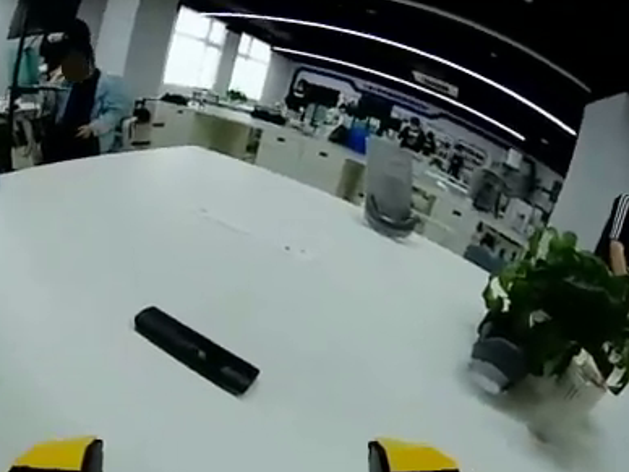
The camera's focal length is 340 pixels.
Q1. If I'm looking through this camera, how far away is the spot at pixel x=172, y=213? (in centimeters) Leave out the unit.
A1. 64.6

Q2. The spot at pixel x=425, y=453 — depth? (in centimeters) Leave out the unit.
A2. 9.1

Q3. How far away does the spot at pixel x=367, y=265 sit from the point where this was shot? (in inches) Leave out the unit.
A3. 28.6

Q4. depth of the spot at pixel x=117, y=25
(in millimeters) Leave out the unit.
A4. 3257

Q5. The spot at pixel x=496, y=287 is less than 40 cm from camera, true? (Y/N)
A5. N

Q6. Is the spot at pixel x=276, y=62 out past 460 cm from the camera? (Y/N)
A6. Y

